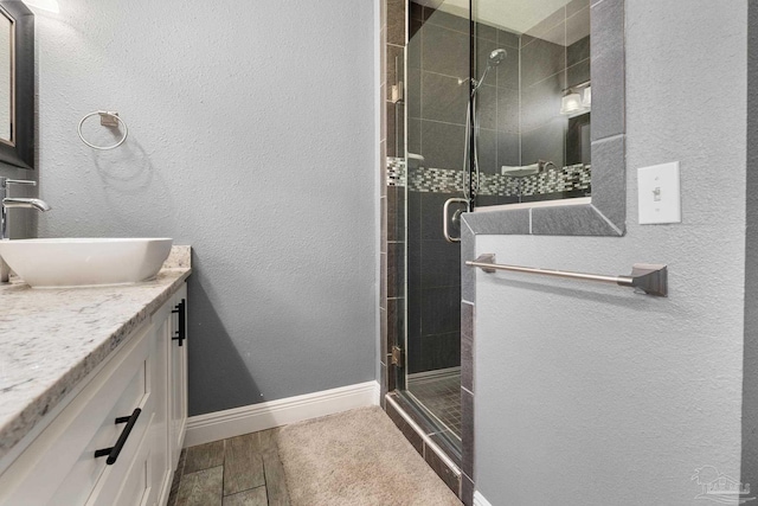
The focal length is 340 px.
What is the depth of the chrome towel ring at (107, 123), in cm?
143.9
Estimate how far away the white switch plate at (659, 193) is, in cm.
65.1
